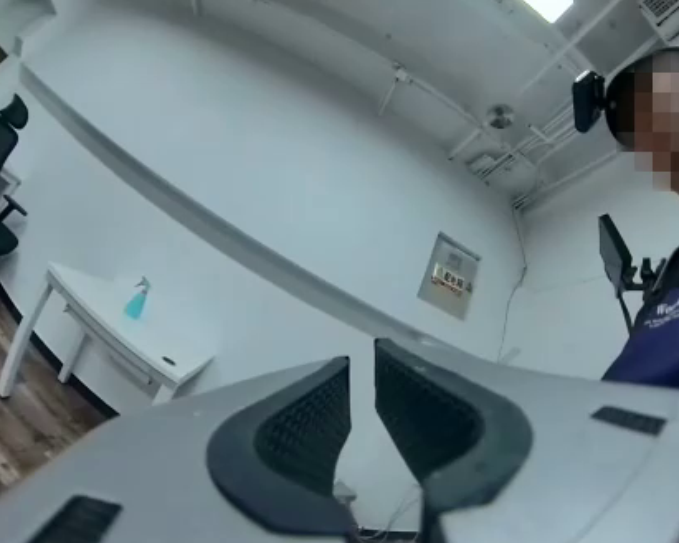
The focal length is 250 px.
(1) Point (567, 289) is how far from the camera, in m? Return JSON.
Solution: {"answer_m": 1.44}
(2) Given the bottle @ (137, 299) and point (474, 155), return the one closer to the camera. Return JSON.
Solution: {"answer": "bottle @ (137, 299)"}
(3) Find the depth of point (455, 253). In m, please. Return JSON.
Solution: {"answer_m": 1.83}
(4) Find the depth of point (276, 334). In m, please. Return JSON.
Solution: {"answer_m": 1.54}
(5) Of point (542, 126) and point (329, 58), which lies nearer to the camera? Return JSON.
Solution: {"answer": "point (542, 126)"}
